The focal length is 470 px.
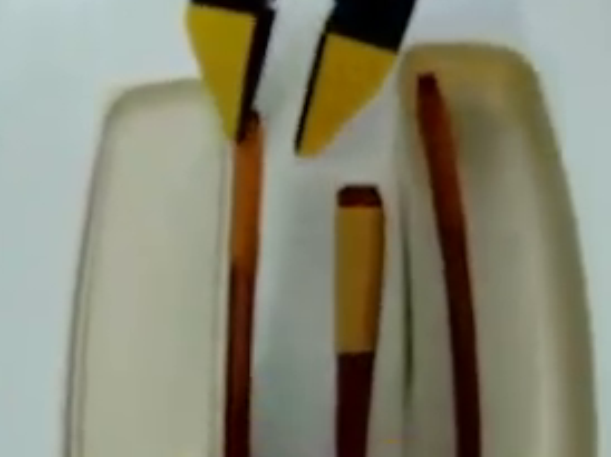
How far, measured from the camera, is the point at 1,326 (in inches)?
5.67

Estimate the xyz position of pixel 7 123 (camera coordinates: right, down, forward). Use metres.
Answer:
(-0.138, -0.052, 0.183)

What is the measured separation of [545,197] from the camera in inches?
5.85

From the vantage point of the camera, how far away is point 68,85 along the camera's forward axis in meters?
0.187

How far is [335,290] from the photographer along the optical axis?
0.459ft

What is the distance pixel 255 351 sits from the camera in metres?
0.136

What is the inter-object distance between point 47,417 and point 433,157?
0.521 feet

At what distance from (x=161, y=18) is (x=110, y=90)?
0.151ft

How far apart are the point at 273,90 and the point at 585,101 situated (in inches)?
5.06

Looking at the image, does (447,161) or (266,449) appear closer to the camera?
(266,449)

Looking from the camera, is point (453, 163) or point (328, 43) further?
point (453, 163)

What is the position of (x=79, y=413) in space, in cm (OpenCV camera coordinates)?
(-7.4, 5.9, 13.1)

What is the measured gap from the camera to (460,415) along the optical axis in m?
0.123

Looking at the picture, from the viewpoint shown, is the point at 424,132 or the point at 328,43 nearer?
the point at 328,43

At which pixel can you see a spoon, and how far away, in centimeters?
(348, 382), 12.9 centimeters

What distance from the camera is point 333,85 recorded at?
131 millimetres

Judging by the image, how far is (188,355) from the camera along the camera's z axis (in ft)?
0.448

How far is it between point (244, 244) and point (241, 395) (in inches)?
1.89
